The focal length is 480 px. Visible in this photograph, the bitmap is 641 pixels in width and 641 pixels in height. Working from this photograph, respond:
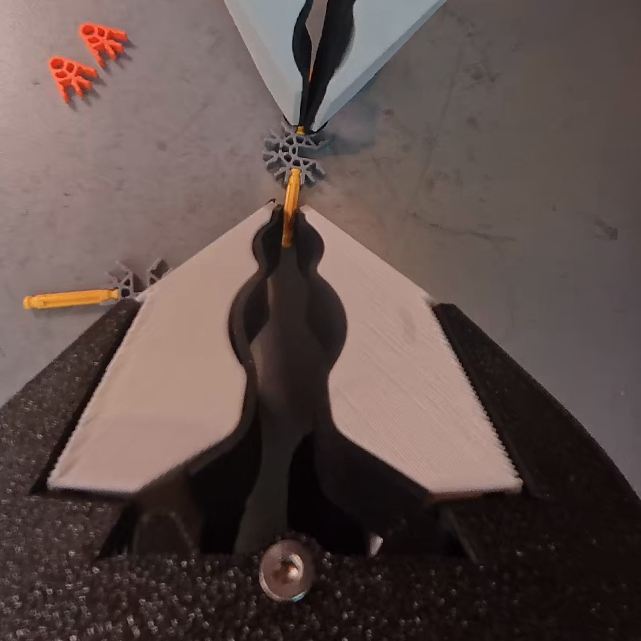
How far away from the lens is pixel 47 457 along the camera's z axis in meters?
0.07

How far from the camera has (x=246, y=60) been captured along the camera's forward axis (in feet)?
0.51

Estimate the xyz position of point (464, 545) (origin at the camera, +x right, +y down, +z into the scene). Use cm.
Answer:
(1.7, 2.6, 6.3)

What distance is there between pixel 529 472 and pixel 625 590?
0.050 feet

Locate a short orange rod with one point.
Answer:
(291, 200)

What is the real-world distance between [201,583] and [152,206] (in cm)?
11.7

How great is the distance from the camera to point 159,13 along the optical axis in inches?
5.94

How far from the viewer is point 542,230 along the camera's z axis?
166 mm

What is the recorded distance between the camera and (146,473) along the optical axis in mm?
67

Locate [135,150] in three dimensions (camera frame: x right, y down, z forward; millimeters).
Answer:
(-59, -55, 145)

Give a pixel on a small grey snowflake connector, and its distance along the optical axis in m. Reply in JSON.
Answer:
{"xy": [294, 155], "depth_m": 0.152}

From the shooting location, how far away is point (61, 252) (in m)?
0.14

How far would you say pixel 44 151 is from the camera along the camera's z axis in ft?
0.46

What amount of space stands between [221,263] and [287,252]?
1.83 inches

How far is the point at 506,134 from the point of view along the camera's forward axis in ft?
0.55

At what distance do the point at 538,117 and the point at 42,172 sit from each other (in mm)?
170
